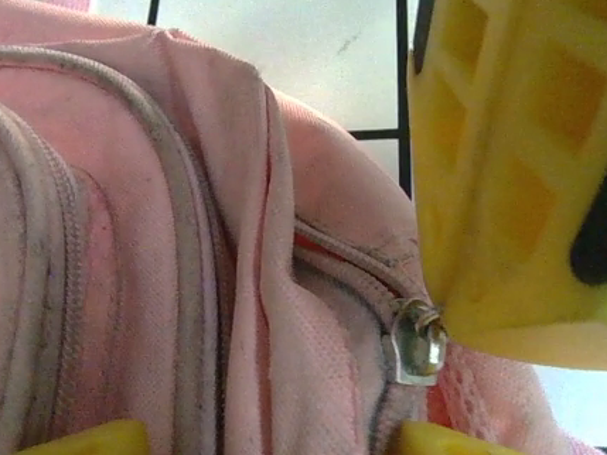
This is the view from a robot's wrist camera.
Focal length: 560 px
Q: With sorted(objs, key=lambda o: -o.x), would the backpack at column 81, row 228 appear before or after a detection at the image's centre column? Answer in JSON.
A: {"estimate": "after"}
Q: Suppose a robot must pull the zip slider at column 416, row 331, not push it, so it ends up further off-centre in the image. Which side of the zip slider should the gripper hold, left or right? Answer in JSON.
A: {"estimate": "right"}
